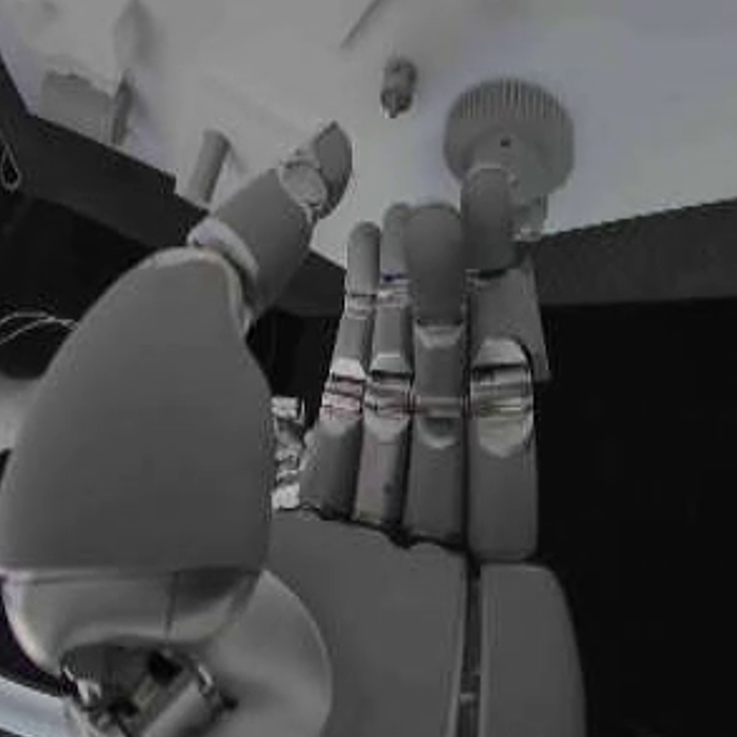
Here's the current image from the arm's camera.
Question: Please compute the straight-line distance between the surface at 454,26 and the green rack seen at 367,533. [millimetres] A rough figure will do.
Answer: not in frame

Question: Find the round grey gear and give the pixel.
Answer: 506,132

Question: Depth reading at the surface at 443,11 (millimetres)? A rough figure will do.
Answer: 94

Question: Point to a small peg, then give the depth in millimetres.
Answer: 398,86, 118 mm

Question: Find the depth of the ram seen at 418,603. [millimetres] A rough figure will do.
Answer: no ram in this image

Question: Please tell me the depth of the surface at 207,109 as seen from the camera. [millimetres] A rough figure will do.
Answer: 147

